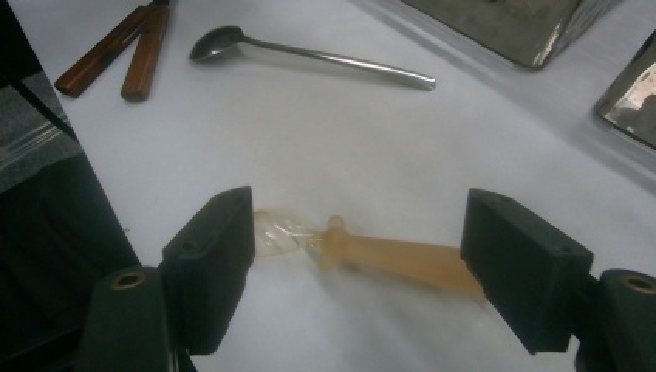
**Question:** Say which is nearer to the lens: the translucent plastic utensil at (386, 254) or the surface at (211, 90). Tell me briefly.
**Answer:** The closer one is the translucent plastic utensil at (386, 254).

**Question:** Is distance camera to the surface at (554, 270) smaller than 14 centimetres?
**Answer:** Yes.

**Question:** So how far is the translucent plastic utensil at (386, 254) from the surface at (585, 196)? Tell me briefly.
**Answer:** approx 10.7 centimetres

